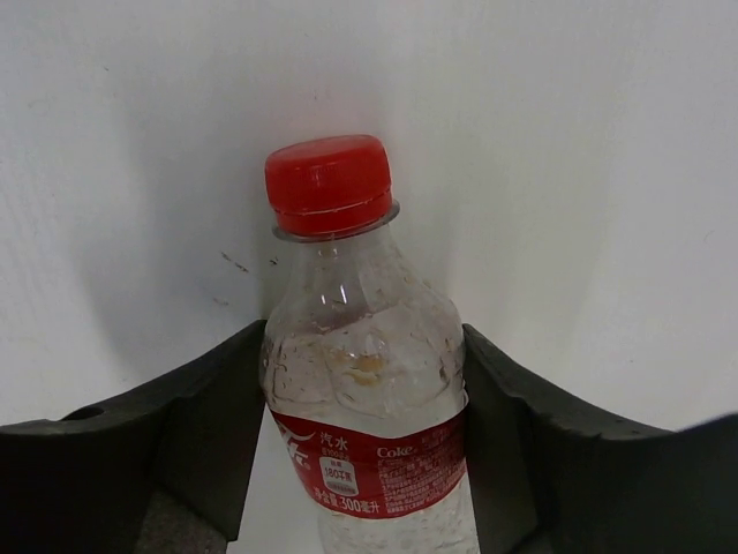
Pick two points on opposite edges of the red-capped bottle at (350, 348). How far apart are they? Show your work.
Actual size ≈ 5.3 cm
Edge pixels: (263, 355), (461, 341)
Size in pixels = sqrt((461 - 263)^2 + (355 - 341)^2) = 198 px
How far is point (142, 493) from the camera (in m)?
0.070
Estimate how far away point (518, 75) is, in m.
0.125
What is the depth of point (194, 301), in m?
0.137
